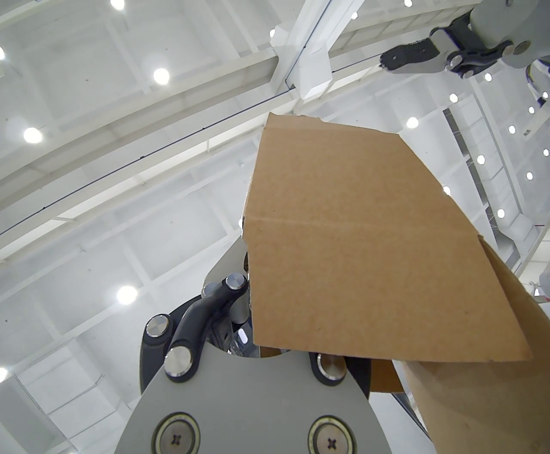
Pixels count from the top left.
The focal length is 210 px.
**Which object, the point at (159, 404) or the point at (54, 62), has more distance to the camera?
A) the point at (54, 62) B) the point at (159, 404)**
A

**Between the point at (181, 140) and the point at (148, 282), what's the distance?
A) 1.3 m B) 2.3 m**
B

**At what distance from the camera does the point at (181, 140) appear?
A) 0.9 m B) 1.7 m C) 3.0 m D) 0.5 m**
C

**From where this photo was taken, how far away is the point at (43, 216)?
A) 1.3 m B) 2.7 m**
B

**Depth estimate for the point at (145, 114), please.
A) 2.9 m B) 1.8 m C) 4.7 m D) 7.5 m**
A

**Range to the point at (148, 282)?
A) 2.0 m B) 3.4 m C) 0.7 m D) 1.1 m**
B

**The point at (54, 62) to the point at (101, 66), how far?
A) 0.4 m B) 2.4 m C) 0.7 m D) 1.3 m**
C

**Say the depth of the point at (101, 66).
A) 2.9 m B) 4.5 m**
A

